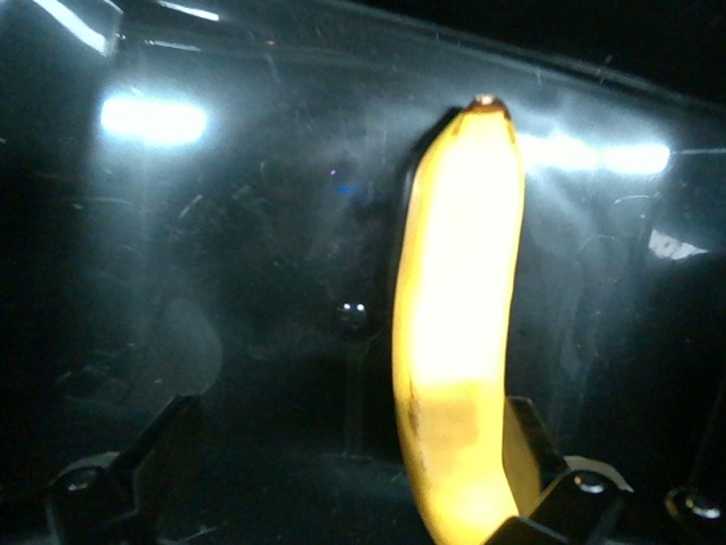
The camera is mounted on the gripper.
To be in line with the banana at 460,306, the fingertips should slide 33 mm to the right.
Relative to where the jaws point in the wrist view, the banana at 460,306 is 41 mm up.
